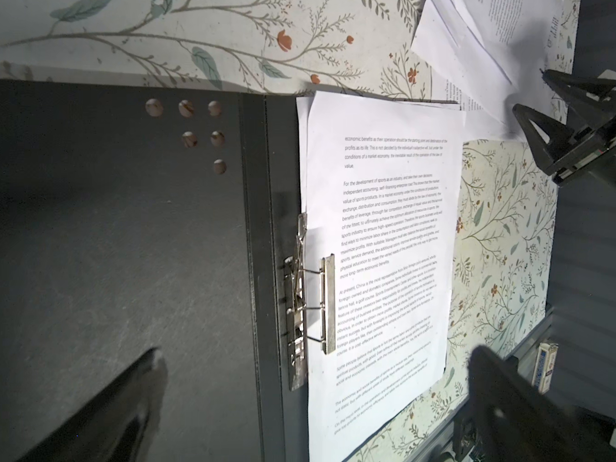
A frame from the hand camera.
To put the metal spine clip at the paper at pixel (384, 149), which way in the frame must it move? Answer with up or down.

up

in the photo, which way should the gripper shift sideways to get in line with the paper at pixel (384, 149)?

right

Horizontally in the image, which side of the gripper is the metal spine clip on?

left

